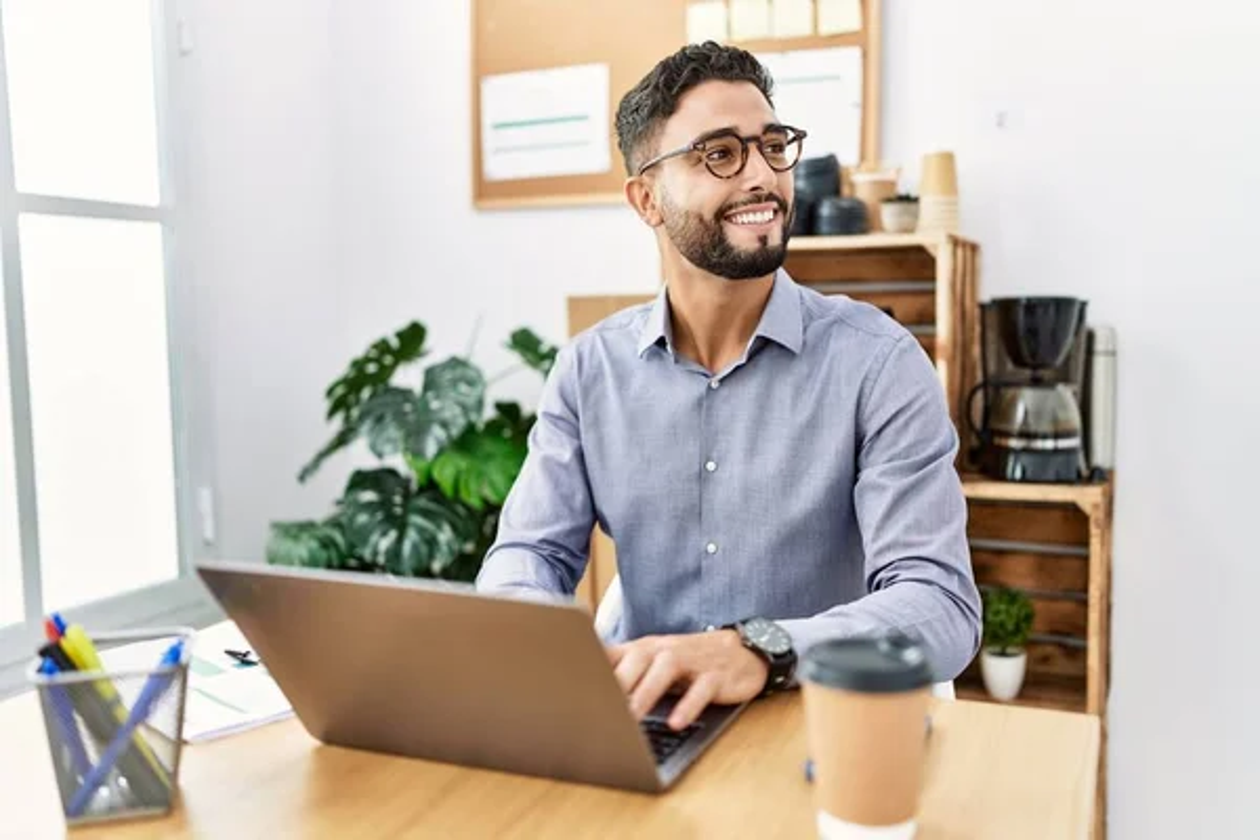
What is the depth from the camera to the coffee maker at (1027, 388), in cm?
226.6
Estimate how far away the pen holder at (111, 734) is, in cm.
87.2
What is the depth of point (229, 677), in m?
1.10
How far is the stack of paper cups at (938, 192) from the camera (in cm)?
236.7
